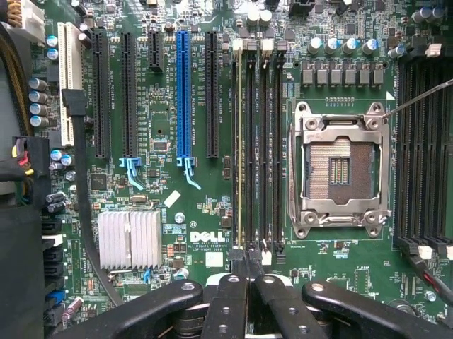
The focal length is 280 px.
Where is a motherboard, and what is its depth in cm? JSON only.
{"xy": [241, 132], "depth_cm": 20.7}
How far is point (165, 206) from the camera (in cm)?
21.2
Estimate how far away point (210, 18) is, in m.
0.204
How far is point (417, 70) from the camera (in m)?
0.203
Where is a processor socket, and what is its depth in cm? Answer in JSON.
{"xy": [342, 164], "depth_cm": 20.8}
